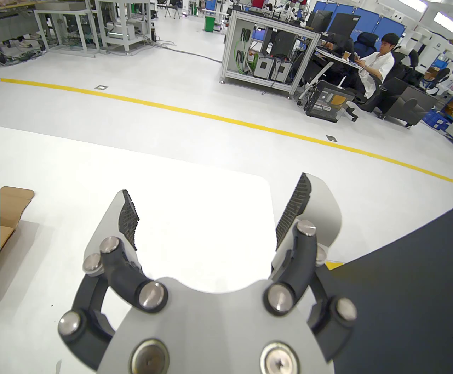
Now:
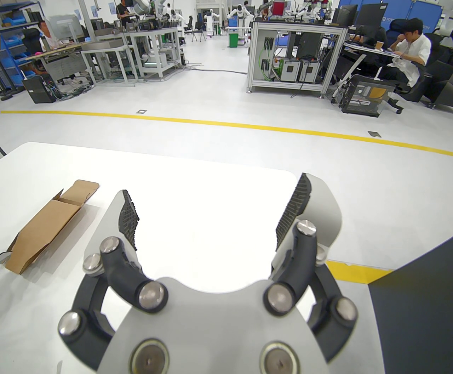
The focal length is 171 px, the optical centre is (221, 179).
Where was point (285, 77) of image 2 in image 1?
[258, 73]
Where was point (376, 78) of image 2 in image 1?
[339, 86]
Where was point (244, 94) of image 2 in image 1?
[217, 83]
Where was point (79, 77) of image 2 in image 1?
[29, 40]
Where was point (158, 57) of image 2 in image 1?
[125, 28]
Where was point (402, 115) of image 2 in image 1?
[356, 123]
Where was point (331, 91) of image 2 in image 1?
[298, 93]
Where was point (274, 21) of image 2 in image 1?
[253, 12]
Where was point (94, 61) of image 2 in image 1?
[48, 23]
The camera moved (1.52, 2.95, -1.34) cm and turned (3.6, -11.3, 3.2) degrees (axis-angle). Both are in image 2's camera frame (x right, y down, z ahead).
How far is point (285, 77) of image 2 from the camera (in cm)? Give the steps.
In image 1: (258, 73)
Lens distortion: small
With the camera's turn undone = (258, 73) rotated by (-3.6, 11.3, -3.2) degrees = (287, 79)
Disparity in x = 287 − 285 = 2 px, too small to triangulate
Estimated depth ≈ 250.5 cm
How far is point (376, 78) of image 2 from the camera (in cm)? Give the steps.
In image 1: (339, 86)
Lens distortion: too large to triangulate
Estimated depth ≈ 202.1 cm
